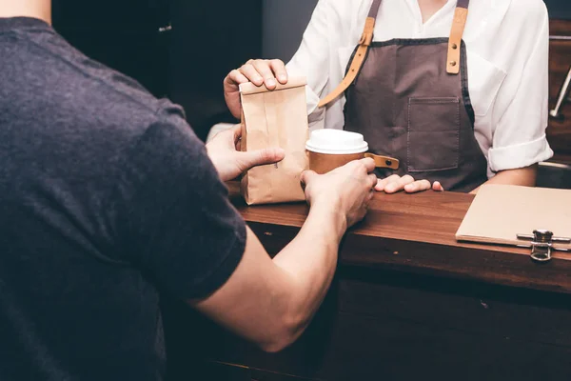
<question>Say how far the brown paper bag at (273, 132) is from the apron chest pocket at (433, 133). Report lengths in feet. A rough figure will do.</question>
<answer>2 ft</answer>
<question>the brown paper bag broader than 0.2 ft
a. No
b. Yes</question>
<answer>b</answer>
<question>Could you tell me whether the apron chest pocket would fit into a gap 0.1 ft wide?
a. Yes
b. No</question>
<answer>b</answer>
